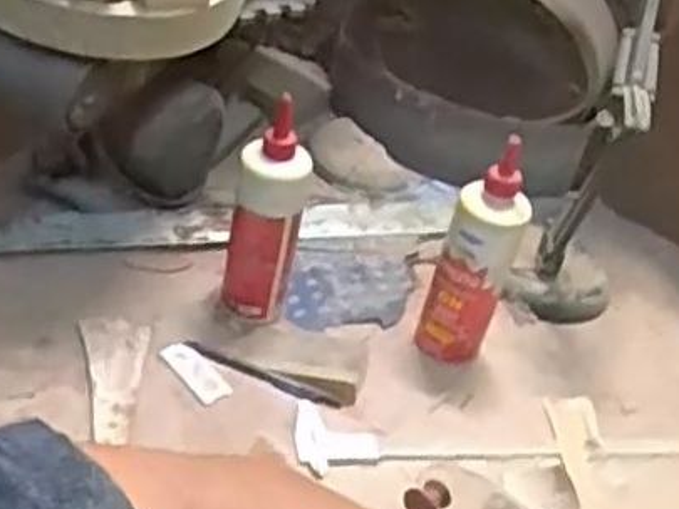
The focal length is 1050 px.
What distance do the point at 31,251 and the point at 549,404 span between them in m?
0.526

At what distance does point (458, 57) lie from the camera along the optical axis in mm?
1413

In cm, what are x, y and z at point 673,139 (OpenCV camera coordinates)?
(37.7, -13.1, 123.0)

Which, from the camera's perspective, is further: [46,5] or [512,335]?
[512,335]

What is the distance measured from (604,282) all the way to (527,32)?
367 millimetres

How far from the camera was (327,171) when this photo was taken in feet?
4.018

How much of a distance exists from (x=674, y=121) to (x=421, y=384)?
44.4 cm

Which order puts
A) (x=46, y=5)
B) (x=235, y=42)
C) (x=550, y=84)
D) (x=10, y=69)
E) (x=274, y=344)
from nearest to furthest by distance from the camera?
(x=46, y=5), (x=10, y=69), (x=274, y=344), (x=235, y=42), (x=550, y=84)

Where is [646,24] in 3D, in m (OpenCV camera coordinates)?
(0.272, -0.206, 0.959)

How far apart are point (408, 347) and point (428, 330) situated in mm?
26

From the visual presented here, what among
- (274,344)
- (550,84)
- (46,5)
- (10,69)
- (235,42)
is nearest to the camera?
(46,5)

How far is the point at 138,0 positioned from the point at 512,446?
0.518 meters

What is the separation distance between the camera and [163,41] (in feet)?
2.818

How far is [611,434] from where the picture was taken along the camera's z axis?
1.026 metres

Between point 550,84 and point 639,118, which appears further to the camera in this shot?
point 550,84

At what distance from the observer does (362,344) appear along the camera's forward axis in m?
1.034

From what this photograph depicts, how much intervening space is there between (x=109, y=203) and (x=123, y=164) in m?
0.068

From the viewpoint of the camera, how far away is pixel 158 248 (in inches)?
42.72

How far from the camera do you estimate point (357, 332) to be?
1055 millimetres

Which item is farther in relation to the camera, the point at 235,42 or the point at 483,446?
the point at 235,42

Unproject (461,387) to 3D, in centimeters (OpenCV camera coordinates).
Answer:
(11.7, 12.8, 103.7)

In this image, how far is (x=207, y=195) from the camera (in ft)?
3.774

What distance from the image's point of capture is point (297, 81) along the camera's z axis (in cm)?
131.7
